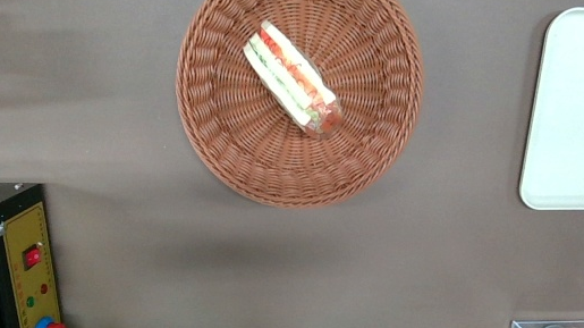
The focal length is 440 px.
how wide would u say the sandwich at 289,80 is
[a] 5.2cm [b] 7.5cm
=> [a]
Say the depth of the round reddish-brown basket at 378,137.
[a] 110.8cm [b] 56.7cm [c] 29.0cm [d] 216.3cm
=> [b]
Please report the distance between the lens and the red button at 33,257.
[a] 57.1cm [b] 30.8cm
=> [a]
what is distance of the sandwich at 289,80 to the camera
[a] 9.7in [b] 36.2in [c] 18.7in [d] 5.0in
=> [c]
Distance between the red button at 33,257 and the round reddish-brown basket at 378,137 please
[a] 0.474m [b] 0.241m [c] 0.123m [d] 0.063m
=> [a]
